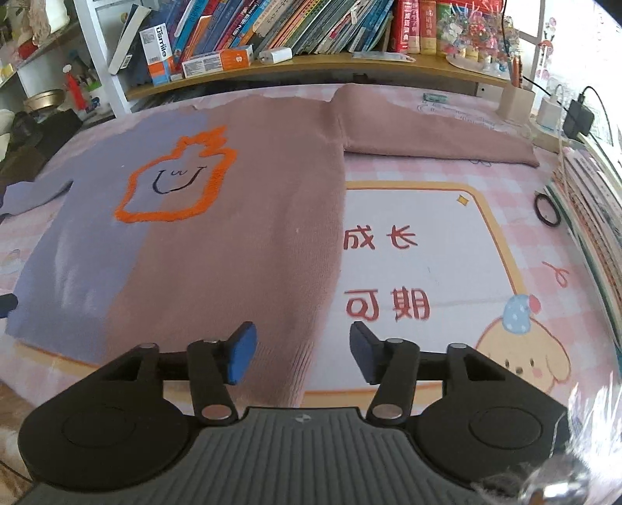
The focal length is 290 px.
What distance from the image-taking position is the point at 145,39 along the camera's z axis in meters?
0.417

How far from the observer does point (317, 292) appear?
0.205 metres

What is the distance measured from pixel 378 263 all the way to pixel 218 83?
672mm

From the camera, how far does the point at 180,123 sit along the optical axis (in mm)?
404

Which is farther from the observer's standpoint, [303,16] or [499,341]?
[303,16]

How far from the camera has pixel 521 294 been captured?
0.619 ft

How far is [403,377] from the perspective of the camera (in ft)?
0.229

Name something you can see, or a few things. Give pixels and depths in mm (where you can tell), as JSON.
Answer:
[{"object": "sweater", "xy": [233, 232], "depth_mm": 247}, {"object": "bookshelf", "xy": [311, 35], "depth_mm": 469}, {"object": "black hair tie", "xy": [546, 209]}]

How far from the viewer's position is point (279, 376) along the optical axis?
0.554ft

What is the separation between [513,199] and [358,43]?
46.0 cm

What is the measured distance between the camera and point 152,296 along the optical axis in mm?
216

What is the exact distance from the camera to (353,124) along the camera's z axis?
1.091ft

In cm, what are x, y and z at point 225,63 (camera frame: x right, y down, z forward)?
(-15.3, -39.7, 48.2)

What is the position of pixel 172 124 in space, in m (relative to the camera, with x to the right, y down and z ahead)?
(-0.209, -0.219, 0.407)

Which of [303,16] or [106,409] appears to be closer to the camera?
[106,409]

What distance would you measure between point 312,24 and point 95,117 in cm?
61.4

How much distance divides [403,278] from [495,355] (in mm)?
94

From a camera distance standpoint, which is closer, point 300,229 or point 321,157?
point 300,229
